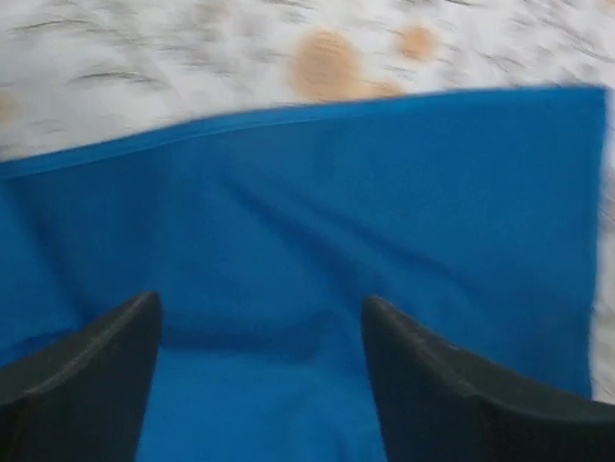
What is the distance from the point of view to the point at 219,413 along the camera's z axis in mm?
286

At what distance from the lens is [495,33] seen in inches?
11.63

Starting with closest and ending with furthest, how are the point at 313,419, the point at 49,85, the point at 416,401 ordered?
the point at 416,401, the point at 49,85, the point at 313,419

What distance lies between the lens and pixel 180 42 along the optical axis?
0.788 ft

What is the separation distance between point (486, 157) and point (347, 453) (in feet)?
0.674

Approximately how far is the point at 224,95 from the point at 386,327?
172 mm

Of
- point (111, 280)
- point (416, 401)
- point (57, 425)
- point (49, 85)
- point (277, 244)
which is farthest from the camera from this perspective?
point (277, 244)

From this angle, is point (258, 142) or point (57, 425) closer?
point (57, 425)

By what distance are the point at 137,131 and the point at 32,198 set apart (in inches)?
2.39

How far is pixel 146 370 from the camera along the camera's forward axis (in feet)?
0.430

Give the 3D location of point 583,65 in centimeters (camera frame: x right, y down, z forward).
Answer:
(16.8, -10.1, 31.9)

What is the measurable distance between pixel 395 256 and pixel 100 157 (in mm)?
175

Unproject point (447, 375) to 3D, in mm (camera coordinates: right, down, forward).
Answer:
(24, 25, 87)

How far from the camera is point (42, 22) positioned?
21.9 cm

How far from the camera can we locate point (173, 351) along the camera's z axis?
269mm

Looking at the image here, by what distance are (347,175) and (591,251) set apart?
188 mm

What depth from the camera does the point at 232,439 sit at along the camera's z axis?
292 mm

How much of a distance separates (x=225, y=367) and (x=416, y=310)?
12.3 cm

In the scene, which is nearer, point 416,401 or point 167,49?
point 416,401

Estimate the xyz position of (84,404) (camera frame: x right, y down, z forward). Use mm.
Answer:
(-40, 31, 85)

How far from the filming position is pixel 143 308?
0.128 metres

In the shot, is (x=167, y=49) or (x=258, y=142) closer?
(x=167, y=49)

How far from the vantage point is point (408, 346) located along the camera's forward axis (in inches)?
4.07
